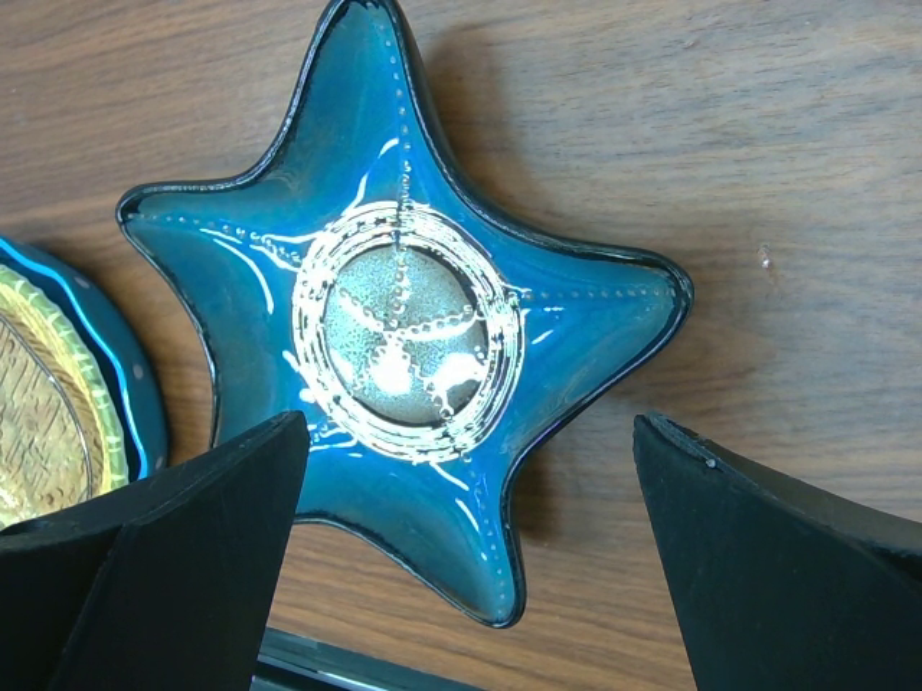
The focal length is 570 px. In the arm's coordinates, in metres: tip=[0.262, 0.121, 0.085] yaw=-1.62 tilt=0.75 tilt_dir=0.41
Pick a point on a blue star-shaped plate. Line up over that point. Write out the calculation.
Blue star-shaped plate: at (360, 294)
Where the gripper would land: (535, 369)
Error right in the picture ~ -0.073 m
Error up in the picture ~ 0.024 m
Picture right, in the arm's axes = (cos(yaw), sin(yaw)) = (cos(-1.62), sin(-1.62)) = (-0.049, -0.999)
Picture up, in the arm's axes = (-sin(yaw), cos(yaw)) = (0.999, -0.049)
Move = error right * picture right + error up * picture up = -0.073 * (-0.049, -0.999) + 0.024 * (0.999, -0.049) = (0.028, 0.072) m
Target = tip + move = (0.262, 0.121) + (0.028, 0.072) = (0.290, 0.193) m
Distance to move = sqrt(0.028**2 + 0.072**2) = 0.077 m
Already lined up (within 0.02 m)? 0.077 >= 0.02, so no
